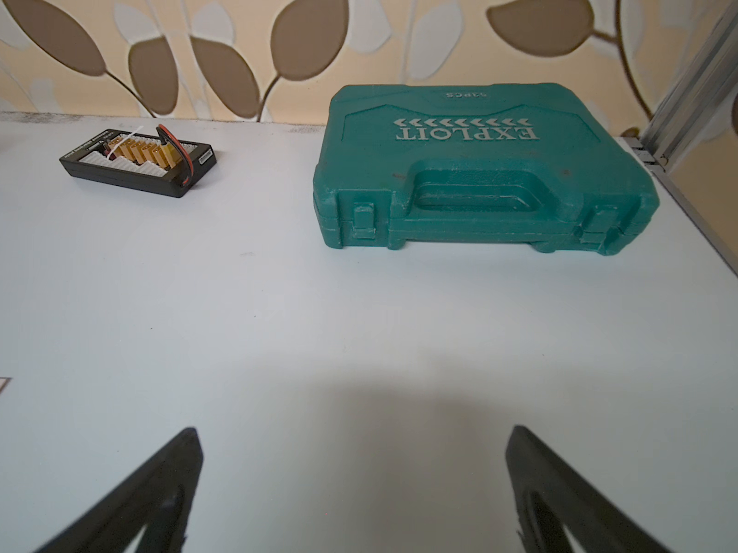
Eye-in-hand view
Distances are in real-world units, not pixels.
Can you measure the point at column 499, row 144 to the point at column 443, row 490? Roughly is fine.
22 centimetres
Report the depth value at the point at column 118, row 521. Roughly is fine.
6 centimetres
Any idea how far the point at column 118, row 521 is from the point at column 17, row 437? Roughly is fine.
18 centimetres
